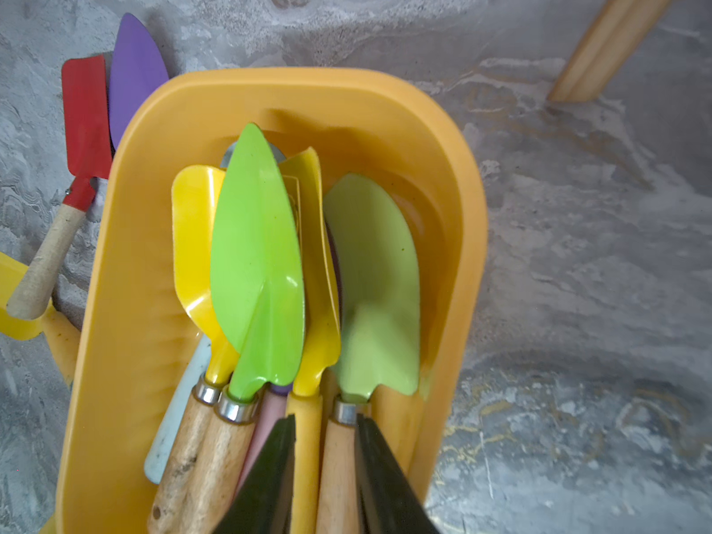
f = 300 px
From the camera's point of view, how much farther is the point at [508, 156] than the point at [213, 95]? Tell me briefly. Roughly 0.022 m farther from the camera.
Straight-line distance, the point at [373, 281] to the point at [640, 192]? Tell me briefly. Estimated: 0.107 m.
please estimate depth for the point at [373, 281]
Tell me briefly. 0.140 m from the camera.
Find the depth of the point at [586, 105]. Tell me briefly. Its depth is about 0.131 m.
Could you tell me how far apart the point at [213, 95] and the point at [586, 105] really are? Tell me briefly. Roughly 0.154 m in a straight line.
